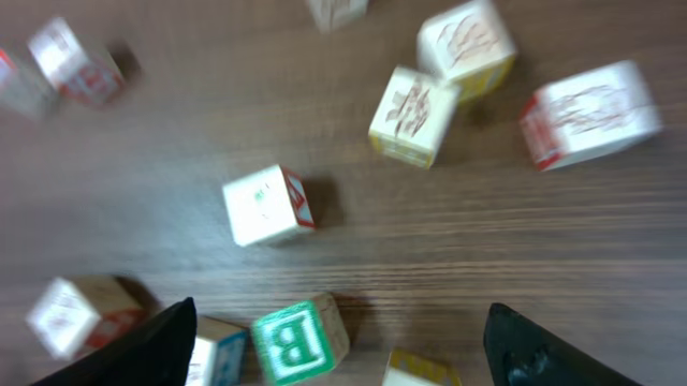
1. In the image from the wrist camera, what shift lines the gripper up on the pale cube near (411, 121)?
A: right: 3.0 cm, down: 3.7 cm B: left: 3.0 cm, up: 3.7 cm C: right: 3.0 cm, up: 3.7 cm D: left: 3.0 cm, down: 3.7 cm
C: right: 3.0 cm, up: 3.7 cm
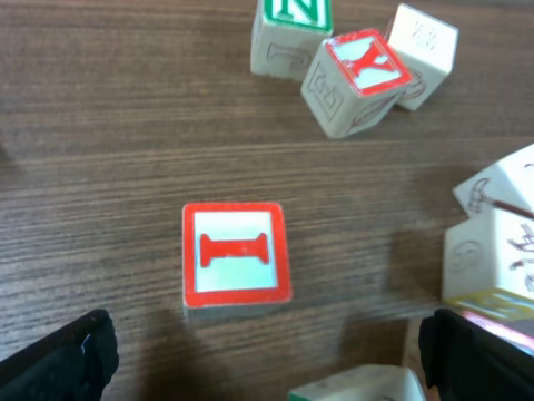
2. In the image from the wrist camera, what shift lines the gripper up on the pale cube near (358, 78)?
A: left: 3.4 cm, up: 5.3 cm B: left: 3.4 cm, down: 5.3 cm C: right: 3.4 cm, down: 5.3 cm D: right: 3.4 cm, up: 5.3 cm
D: right: 3.4 cm, up: 5.3 cm
